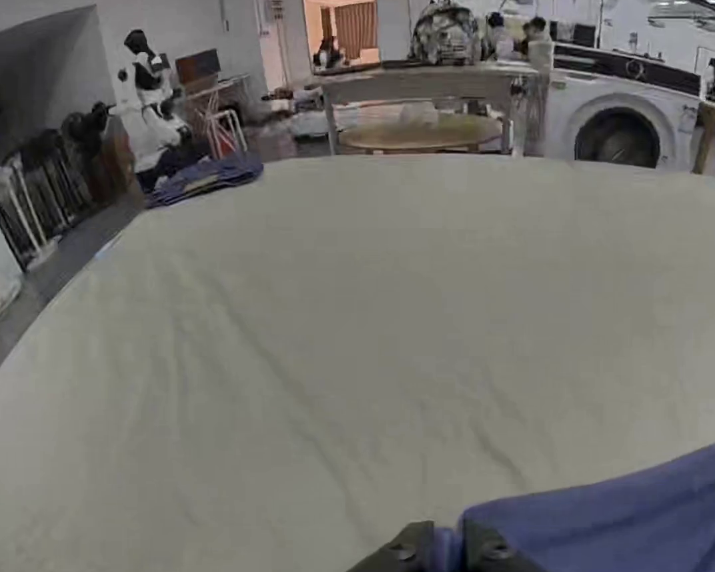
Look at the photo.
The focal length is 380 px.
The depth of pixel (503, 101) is 141.1 centimetres.
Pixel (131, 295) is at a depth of 53.7 centimetres.
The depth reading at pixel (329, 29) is 537.4 centimetres.
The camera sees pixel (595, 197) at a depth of 59.6 centimetres.
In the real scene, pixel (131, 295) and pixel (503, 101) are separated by 149.1 centimetres, point to point.
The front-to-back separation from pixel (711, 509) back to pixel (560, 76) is 93.5 centimetres.
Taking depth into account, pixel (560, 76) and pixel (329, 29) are 564.2 centimetres apart.
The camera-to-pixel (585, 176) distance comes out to 69.0 centimetres.
